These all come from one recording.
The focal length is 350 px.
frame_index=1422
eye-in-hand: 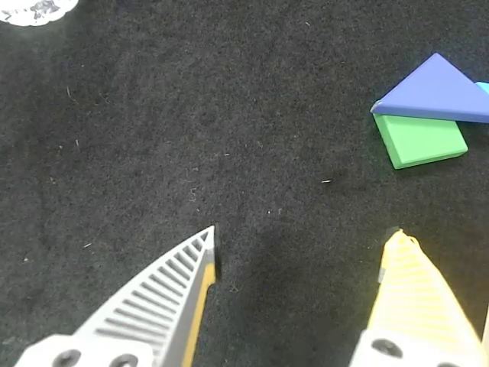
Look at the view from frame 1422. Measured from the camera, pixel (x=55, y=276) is 15.3 cm away.
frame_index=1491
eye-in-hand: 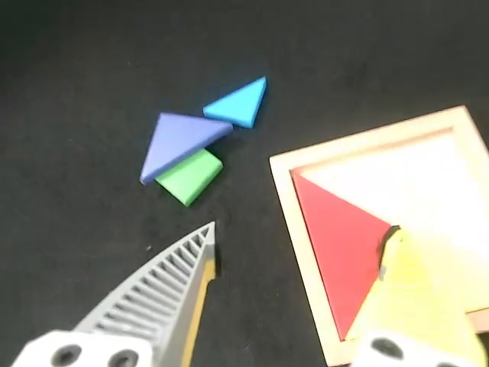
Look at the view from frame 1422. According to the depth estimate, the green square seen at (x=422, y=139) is 16.6 cm from the camera.
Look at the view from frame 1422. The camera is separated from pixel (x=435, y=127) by 16.8 cm.
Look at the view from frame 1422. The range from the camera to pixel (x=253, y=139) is 17.4 cm.
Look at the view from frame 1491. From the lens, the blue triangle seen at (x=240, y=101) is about 22.3 cm away.
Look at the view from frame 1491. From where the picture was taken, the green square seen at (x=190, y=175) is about 21.2 cm away.
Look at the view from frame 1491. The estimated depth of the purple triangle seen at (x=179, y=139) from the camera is 21.2 cm.
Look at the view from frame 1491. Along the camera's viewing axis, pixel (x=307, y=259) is 19.3 cm out.
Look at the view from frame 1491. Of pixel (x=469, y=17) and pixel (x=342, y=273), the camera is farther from pixel (x=469, y=17).
